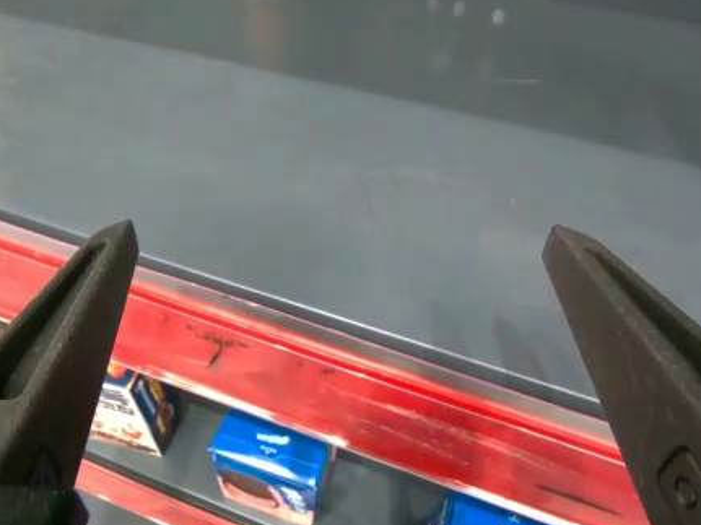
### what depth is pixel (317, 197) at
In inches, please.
8

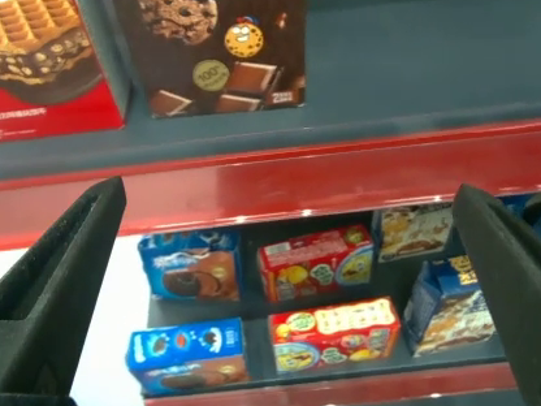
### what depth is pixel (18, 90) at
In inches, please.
9

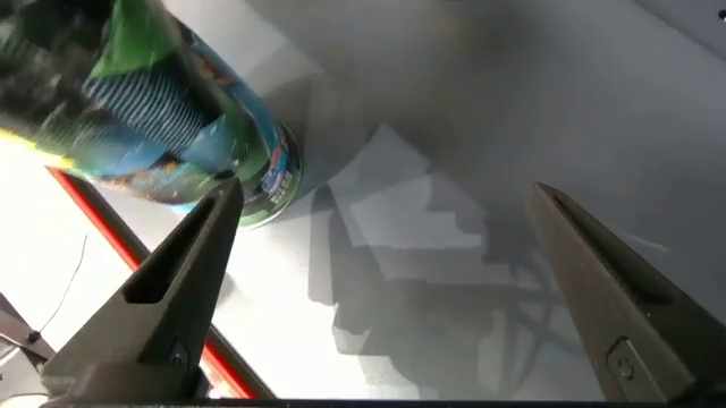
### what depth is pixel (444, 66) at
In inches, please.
9

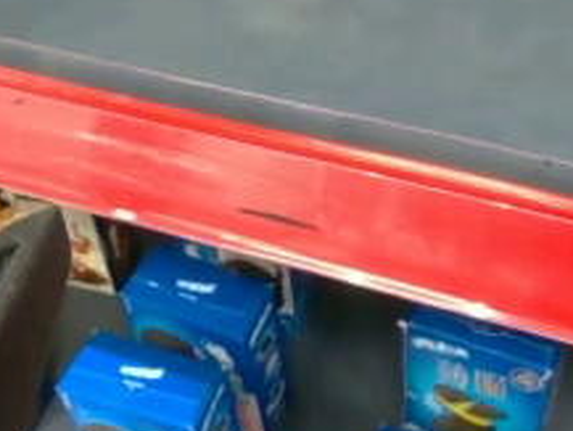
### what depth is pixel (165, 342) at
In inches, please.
22

